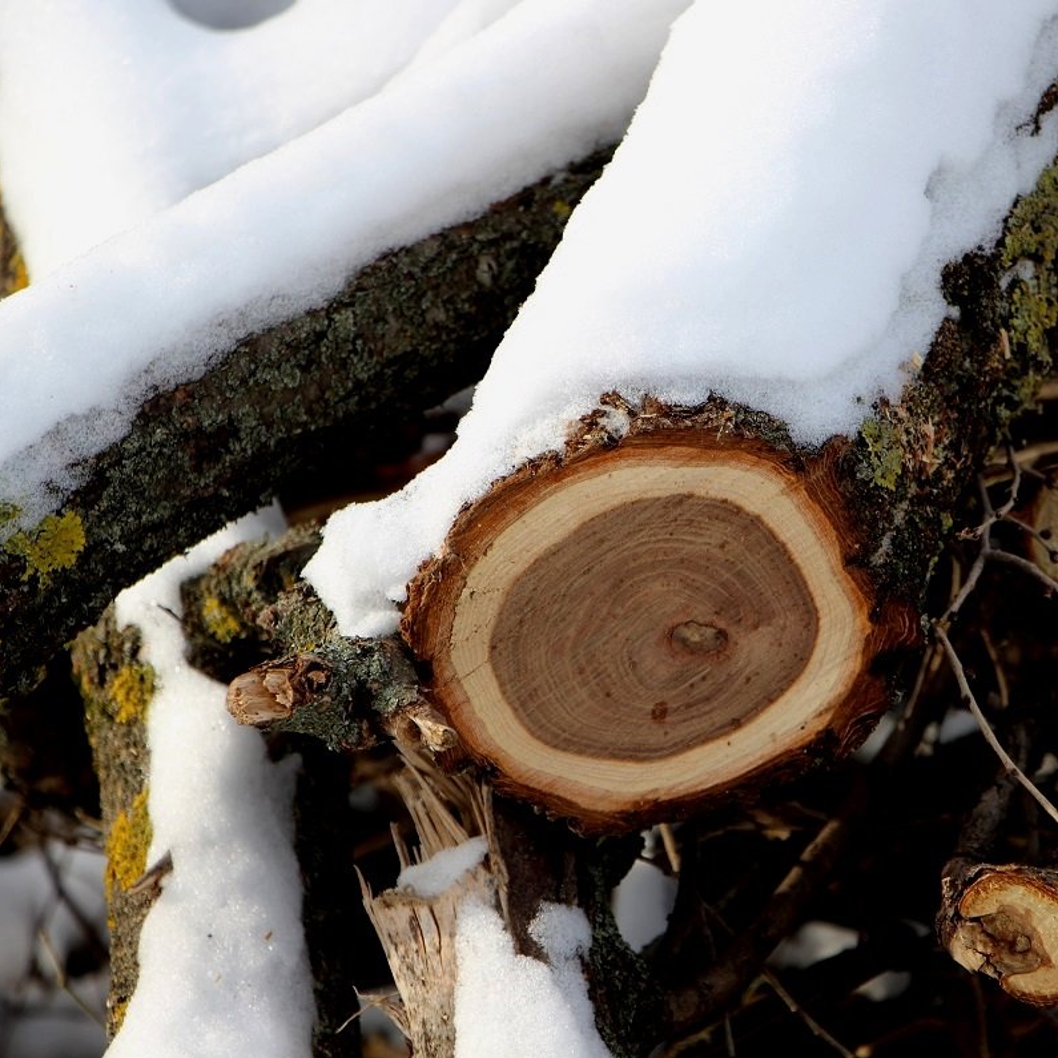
<question>How much distance separates the camera from the lichen-covered log at (651, 623)? Use cm.</question>
<answer>~66.3 cm.</answer>
<question>Estimate, in the real 3D scene, the distance from the spot at pixel (280, 278) to the lichen-covered log at (651, 623). Use cm.</question>
<answer>~24.3 cm.</answer>
<question>How much distance separates the camera from the spot at pixel (280, 278)? Use cm.</question>
<answer>~75.0 cm.</answer>
<question>The spot at pixel (425, 25): how much farther than the spot at pixel (572, 471)? Use cm.</question>
<answer>~29.0 cm.</answer>
<question>For the log: distance between the spot at pixel (425, 25) and the spot at pixel (572, 471)? Use cm.</question>
<answer>~40.3 cm.</answer>
<question>Checking: how far is the spot at pixel (278, 60) from my camera right now? Use cm.</question>
<answer>~94.1 cm.</answer>
